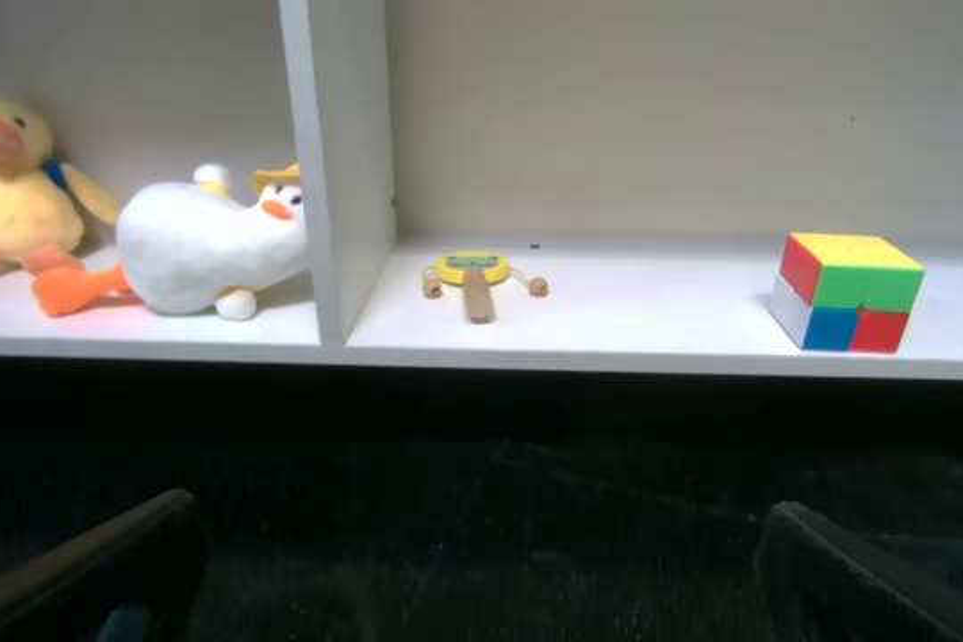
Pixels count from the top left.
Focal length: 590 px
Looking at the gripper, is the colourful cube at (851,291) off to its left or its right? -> right
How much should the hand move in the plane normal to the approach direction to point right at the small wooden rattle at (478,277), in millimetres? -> 8 millimetres to the left, 79 millimetres down
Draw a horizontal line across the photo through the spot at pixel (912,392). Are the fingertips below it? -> yes
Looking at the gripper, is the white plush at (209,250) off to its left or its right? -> left
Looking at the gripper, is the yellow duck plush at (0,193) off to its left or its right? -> left
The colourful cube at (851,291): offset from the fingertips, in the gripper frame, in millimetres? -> 185 millimetres to the right, 51 millimetres down, 201 millimetres forward
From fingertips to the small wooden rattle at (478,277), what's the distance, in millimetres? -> roughly 290 millimetres
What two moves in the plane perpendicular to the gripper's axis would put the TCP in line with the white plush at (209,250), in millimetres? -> 153 millimetres to the left, 40 millimetres down
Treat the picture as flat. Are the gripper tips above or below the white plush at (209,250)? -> below
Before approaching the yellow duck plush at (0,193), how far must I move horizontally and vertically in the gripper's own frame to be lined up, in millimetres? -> 321 millimetres to the left, 29 millimetres down
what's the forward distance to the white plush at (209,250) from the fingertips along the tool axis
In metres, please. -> roughly 0.224 metres
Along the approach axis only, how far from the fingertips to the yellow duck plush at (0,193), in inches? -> roughly 11.7 inches
